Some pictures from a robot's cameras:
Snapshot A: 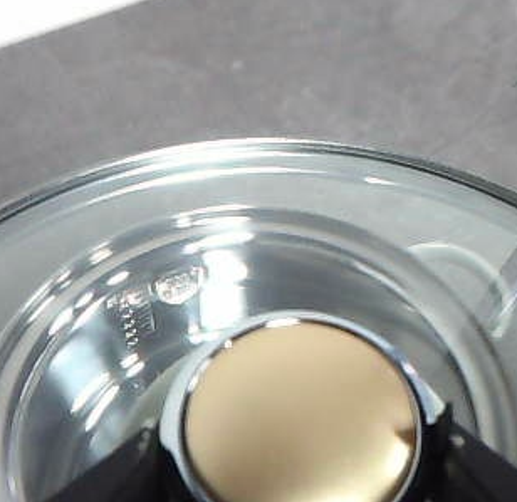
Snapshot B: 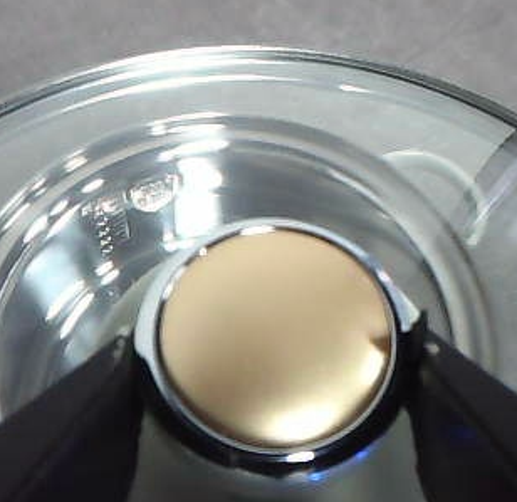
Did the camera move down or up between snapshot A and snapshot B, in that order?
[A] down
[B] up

A

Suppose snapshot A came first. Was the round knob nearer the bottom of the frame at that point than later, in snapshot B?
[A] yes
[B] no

A

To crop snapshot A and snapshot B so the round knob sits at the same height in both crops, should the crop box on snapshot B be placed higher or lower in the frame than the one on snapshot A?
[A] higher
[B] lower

A

